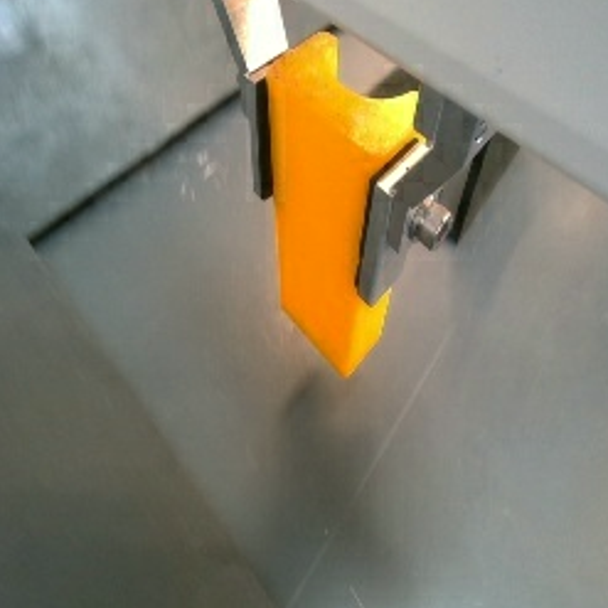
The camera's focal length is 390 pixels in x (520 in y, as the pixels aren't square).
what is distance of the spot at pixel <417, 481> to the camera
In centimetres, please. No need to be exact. 20 cm
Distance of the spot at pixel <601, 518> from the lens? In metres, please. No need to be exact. 0.19 m
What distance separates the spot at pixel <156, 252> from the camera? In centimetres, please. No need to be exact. 27 cm
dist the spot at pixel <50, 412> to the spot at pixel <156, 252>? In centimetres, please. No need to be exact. 12 cm
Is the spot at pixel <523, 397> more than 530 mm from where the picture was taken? no
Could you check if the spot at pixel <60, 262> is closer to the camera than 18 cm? no
